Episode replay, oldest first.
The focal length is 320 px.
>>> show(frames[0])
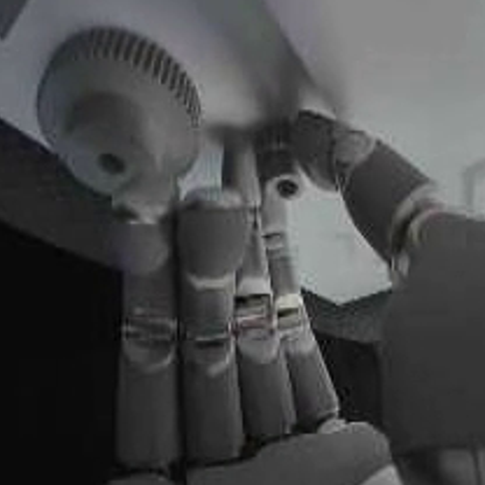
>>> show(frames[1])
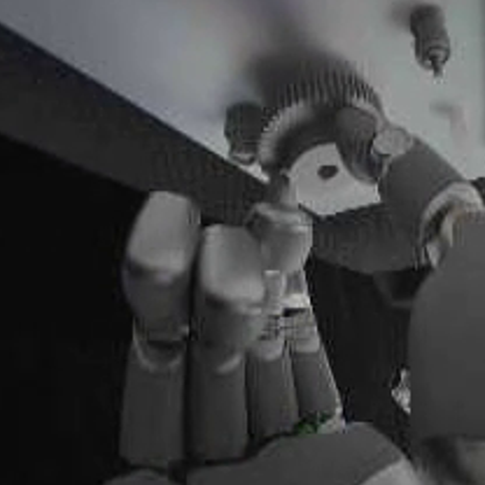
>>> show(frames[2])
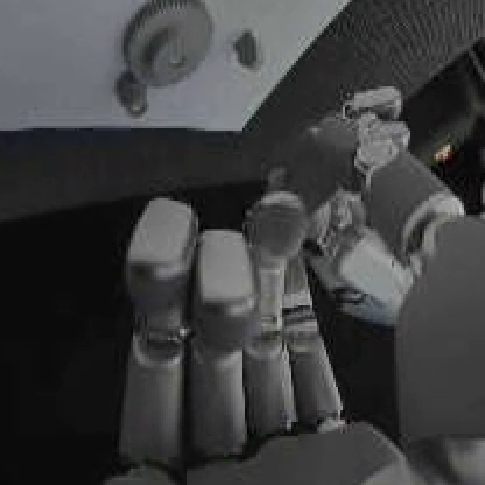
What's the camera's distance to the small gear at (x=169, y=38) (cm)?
It's roughly 18.7 cm from the lens.
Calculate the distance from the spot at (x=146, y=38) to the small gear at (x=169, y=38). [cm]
Straight line: 1.5 cm.
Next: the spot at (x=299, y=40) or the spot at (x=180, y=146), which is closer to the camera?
The spot at (x=299, y=40) is in front.
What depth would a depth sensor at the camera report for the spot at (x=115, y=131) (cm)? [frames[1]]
The spot at (x=115, y=131) sits about 18.5 cm away.
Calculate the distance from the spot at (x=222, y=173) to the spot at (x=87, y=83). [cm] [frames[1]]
11.3 cm or so.
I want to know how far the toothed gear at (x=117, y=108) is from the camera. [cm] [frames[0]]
The toothed gear at (x=117, y=108) sits about 9.6 cm away.
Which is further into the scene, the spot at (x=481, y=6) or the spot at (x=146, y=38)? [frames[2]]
The spot at (x=481, y=6), I'd say.
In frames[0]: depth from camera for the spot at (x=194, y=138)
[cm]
It's about 11.5 cm away.
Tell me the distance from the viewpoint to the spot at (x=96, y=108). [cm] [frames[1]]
The depth is 16.2 cm.
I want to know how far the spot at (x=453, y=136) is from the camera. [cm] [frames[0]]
Around 11.6 cm.
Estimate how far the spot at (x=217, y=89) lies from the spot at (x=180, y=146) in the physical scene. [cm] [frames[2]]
About 7.2 cm apart.
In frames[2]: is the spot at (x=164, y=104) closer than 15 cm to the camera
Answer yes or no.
no
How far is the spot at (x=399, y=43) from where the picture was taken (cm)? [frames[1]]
The depth is 10.6 cm.
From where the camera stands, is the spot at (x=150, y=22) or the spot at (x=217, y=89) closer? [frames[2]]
The spot at (x=150, y=22) is nearer.
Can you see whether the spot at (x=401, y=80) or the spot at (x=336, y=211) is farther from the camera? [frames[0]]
The farther one is the spot at (x=336, y=211).
